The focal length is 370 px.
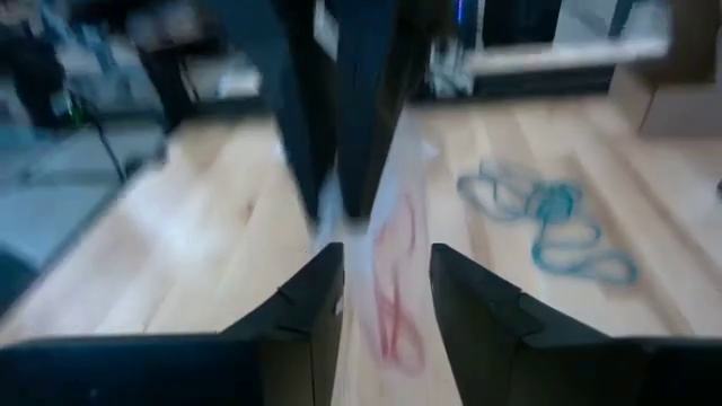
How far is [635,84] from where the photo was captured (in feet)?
1.37

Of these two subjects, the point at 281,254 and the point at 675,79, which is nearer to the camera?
the point at 281,254

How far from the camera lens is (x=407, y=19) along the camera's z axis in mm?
113

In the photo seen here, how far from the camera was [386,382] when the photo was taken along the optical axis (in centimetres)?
23.5

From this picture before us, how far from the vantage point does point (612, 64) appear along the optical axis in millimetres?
503

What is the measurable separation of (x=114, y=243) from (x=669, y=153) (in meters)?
0.58

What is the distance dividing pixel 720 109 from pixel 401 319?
0.40m

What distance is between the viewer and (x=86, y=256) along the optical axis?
0.37 metres

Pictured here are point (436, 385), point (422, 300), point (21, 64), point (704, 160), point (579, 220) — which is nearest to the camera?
point (436, 385)

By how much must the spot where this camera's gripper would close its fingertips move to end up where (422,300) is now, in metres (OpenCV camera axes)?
(0.037, 0.057, 0.169)

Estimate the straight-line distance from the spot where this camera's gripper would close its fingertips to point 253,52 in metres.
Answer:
0.08

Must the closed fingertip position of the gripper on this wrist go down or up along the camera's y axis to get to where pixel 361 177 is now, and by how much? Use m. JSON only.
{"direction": "up", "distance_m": 0.025}

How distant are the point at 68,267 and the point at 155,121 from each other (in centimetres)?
30.5

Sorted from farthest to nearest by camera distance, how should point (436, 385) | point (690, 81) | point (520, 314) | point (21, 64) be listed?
point (21, 64), point (690, 81), point (436, 385), point (520, 314)

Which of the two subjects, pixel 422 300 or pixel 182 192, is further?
pixel 182 192

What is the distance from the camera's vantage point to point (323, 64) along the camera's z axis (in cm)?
11.7

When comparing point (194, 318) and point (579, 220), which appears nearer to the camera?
point (194, 318)

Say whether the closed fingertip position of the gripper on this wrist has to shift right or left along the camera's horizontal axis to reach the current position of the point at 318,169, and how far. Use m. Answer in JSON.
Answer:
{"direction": "left", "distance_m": 0.023}

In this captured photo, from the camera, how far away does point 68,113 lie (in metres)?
0.62

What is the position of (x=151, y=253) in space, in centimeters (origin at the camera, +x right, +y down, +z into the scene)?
(-20.6, 5.1, 35.8)

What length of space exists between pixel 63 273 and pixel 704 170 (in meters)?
0.63

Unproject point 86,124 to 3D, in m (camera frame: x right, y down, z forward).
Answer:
(-0.470, -0.132, 0.622)

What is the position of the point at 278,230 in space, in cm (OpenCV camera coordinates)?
(-8.1, 2.9, 36.0)

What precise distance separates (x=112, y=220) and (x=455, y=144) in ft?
1.32

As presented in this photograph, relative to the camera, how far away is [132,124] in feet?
1.96

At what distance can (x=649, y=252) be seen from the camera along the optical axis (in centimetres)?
28.5

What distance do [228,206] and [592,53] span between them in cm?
57.9
